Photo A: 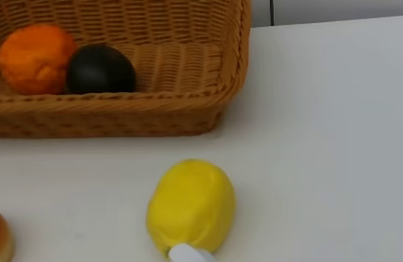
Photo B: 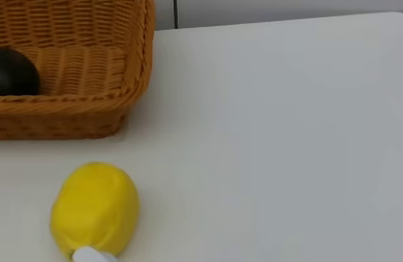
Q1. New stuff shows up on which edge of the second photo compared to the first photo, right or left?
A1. Right

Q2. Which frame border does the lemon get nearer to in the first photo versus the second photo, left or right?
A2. Right

